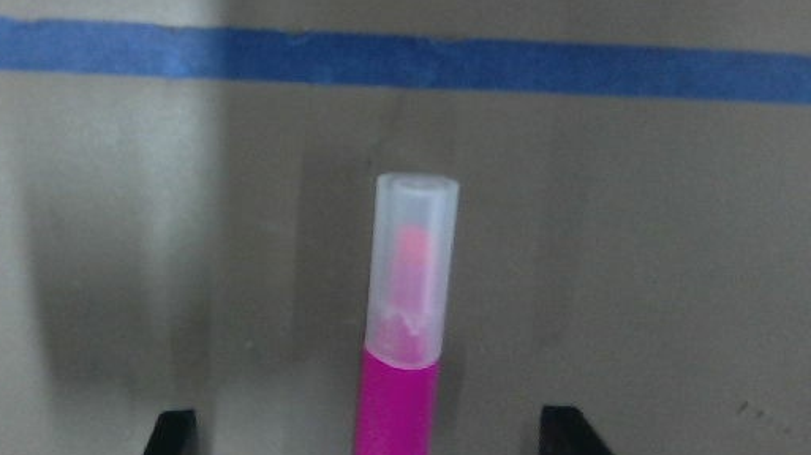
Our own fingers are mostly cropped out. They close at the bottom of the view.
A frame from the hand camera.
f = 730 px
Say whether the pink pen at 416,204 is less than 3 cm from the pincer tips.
no
